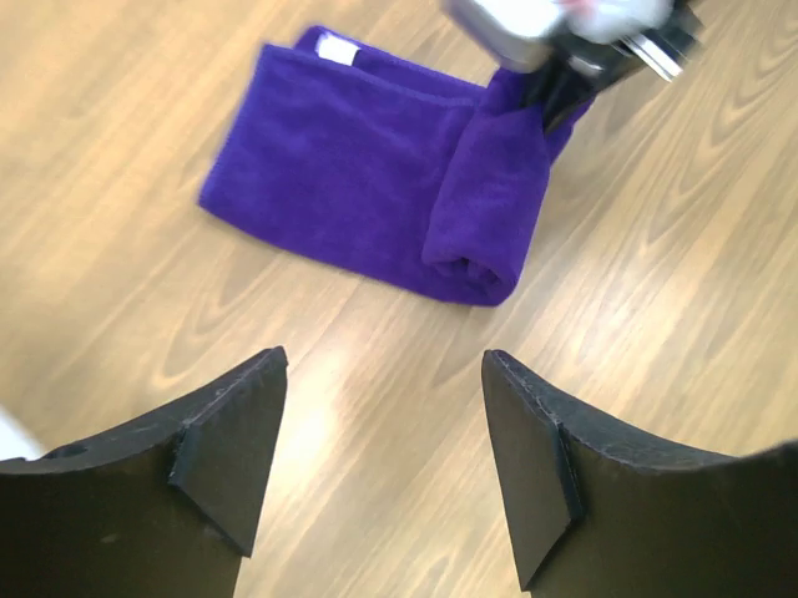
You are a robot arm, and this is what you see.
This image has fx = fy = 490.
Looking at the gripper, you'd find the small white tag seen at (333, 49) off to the left in this shot.
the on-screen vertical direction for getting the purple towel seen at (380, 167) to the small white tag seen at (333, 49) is up
